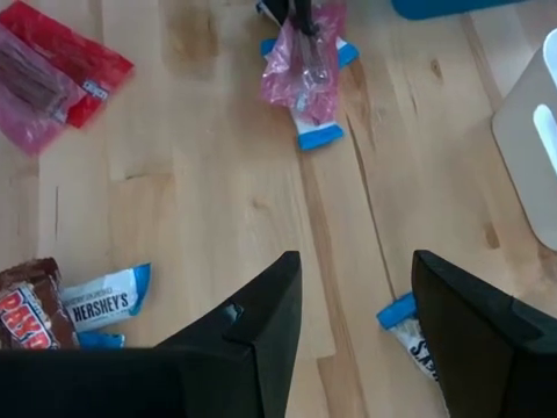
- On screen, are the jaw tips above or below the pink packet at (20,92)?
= below
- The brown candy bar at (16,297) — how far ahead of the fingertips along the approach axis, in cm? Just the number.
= 7.6
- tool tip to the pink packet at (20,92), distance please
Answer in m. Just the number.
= 0.298
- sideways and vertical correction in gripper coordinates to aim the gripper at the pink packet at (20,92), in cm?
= left 23.3 and up 3.9
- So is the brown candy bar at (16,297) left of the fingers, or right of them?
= left
